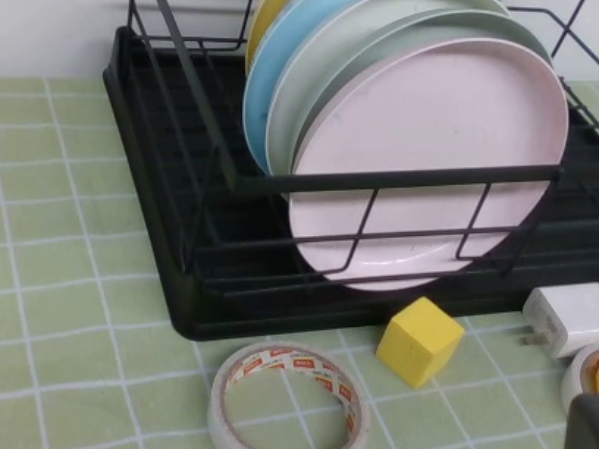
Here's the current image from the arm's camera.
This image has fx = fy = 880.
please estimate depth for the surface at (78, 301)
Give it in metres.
0.555
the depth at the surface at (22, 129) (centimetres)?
67.0
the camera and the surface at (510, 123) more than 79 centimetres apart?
no
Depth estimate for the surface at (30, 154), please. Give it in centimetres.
65.0
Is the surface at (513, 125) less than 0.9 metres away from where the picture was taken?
yes
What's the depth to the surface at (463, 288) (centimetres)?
61.1
